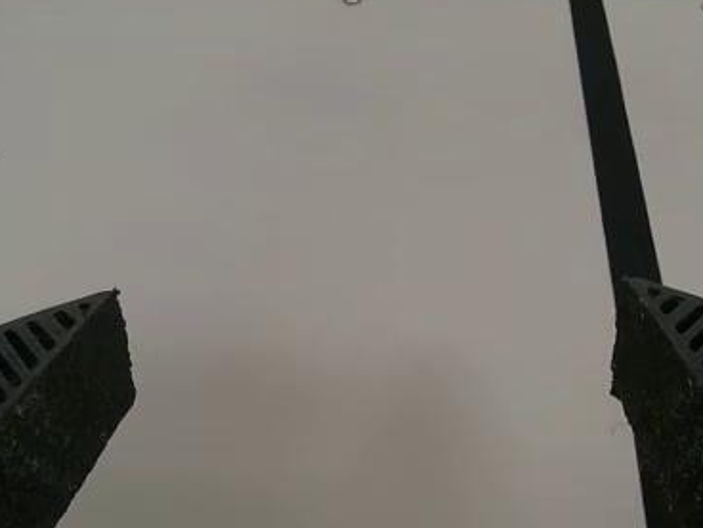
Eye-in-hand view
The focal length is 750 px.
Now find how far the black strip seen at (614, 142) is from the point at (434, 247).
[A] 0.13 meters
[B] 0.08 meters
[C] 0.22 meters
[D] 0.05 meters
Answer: [A] 0.13 meters
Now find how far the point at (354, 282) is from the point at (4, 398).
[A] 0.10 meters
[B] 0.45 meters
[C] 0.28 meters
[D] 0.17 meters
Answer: [C] 0.28 meters
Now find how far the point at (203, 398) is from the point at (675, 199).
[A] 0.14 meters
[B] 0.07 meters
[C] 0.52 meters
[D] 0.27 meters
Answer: [D] 0.27 meters
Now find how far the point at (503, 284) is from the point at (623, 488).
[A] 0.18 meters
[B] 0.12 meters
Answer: [B] 0.12 meters
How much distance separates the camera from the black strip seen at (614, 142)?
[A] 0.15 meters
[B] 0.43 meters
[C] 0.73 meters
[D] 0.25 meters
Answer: [B] 0.43 meters
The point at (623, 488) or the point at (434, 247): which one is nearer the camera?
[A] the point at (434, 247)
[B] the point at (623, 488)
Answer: [B] the point at (623, 488)
